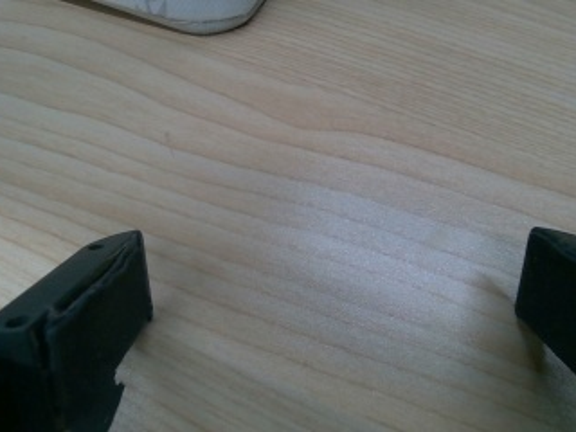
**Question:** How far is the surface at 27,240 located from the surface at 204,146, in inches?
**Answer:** That's roughly 2.2 in.

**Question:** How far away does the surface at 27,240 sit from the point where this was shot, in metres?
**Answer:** That's 0.108 m.

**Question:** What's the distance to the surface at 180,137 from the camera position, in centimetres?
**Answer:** The depth is 12.2 cm.

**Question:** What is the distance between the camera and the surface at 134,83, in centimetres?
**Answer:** It's 13.3 cm away.

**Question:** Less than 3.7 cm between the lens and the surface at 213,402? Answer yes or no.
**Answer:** no

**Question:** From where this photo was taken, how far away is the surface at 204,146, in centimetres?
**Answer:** About 12.0 cm.

